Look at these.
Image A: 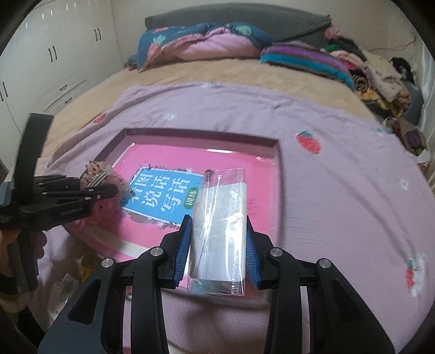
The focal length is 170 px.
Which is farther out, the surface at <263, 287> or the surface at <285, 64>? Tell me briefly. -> The surface at <285, 64>, by depth.
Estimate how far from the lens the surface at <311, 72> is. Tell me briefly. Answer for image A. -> Roughly 72.0 centimetres from the viewpoint.
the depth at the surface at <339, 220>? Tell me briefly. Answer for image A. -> Its depth is about 18.0 centimetres.
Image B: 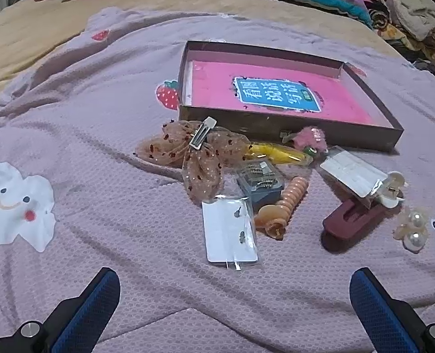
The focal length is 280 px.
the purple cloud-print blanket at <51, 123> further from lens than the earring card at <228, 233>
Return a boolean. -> True
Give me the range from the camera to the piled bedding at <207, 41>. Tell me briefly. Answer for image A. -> The piled bedding at <207, 41> sits about 85.8 centimetres away.
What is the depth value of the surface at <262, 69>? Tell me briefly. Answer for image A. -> Looks like 69.6 centimetres.
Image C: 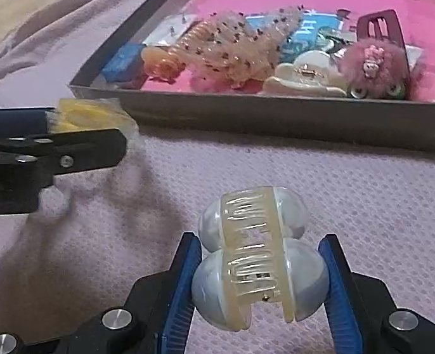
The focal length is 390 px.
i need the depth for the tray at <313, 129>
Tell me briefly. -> That's 23.9 centimetres.
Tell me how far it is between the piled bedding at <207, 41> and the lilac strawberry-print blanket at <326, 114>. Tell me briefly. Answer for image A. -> My estimate is 97.9 centimetres.
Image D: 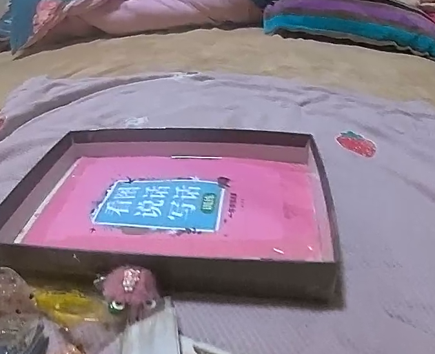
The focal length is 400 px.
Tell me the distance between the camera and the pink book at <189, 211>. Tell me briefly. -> 38.7 centimetres, roughly.
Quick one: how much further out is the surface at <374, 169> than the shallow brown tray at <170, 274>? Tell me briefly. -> The gap is 17.7 centimetres.
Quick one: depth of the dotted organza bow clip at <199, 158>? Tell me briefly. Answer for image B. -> 25.5 centimetres, roughly.
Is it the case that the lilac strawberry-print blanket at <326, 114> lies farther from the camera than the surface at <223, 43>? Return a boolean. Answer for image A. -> False
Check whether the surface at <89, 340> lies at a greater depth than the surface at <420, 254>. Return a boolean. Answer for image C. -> False
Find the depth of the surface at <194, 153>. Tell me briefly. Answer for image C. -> 27.1 centimetres or so.
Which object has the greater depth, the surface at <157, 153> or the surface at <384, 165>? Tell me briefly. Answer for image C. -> My answer is the surface at <157, 153>.
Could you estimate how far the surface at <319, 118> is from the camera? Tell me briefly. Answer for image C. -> Looks like 23.0 centimetres.
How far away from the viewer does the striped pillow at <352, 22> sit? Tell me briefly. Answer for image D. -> It's roughly 114.0 centimetres from the lens.
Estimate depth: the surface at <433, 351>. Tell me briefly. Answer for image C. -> I'd estimate 6.1 centimetres.
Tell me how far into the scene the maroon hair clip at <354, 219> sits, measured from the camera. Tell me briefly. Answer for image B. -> Around 24.6 centimetres.
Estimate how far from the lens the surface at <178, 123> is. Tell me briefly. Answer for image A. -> That's 34.6 centimetres.
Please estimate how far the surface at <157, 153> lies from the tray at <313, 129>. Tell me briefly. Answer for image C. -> I get 11.3 centimetres.
